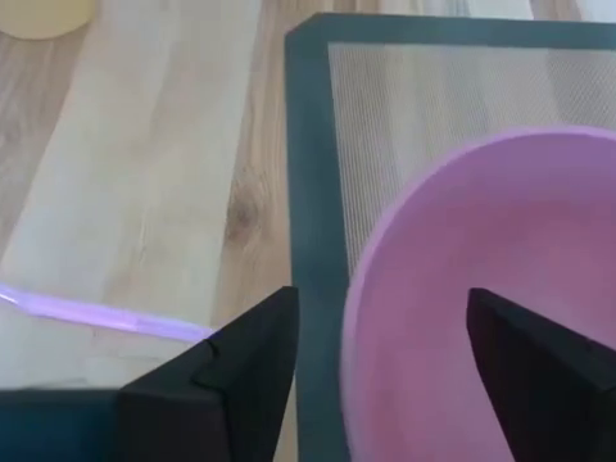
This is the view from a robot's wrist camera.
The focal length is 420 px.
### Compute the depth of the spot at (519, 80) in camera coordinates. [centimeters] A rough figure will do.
Roughly 23 centimeters.

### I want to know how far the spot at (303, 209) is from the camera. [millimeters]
Approximately 192 millimeters.

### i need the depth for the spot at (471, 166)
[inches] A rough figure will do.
About 5 inches from the camera.

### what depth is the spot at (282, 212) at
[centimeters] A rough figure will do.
Somewhere near 19 centimeters.

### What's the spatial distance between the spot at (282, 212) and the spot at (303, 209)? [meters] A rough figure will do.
Estimated: 0.01 meters.

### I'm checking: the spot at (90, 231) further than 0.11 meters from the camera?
Yes

